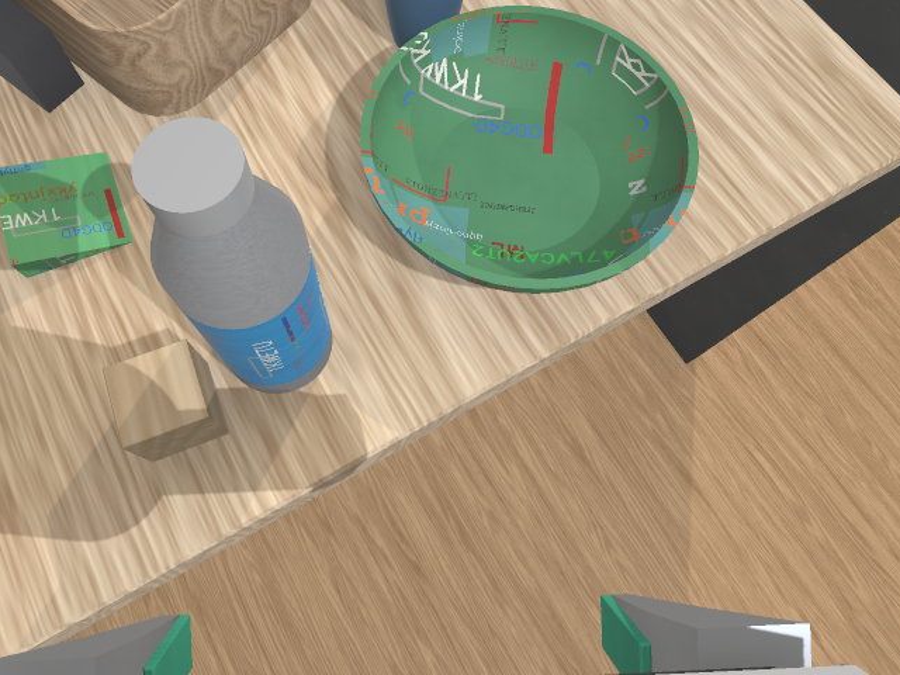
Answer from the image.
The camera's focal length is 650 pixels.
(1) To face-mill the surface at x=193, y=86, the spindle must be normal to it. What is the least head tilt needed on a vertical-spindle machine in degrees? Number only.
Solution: 90
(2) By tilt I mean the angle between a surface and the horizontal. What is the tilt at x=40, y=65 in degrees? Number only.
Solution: 90
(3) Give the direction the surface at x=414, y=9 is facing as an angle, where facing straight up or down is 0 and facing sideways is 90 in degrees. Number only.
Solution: 86
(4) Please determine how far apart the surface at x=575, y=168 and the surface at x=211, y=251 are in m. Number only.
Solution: 0.22
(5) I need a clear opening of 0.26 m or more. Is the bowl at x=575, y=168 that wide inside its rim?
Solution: no
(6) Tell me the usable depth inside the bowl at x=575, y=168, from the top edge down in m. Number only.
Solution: 0.03
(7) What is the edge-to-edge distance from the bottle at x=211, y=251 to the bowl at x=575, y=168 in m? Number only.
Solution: 0.04
